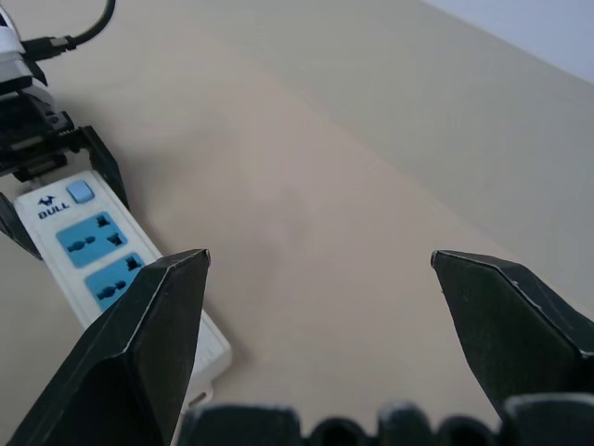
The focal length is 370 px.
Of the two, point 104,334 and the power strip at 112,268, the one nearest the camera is point 104,334.
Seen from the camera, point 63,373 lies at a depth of 6cm.
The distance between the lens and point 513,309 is 7cm.
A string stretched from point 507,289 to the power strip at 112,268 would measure 22cm.
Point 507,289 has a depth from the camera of 7cm.
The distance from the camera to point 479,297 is 8cm.
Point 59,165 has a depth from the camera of 29cm.
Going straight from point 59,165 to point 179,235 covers 11cm.
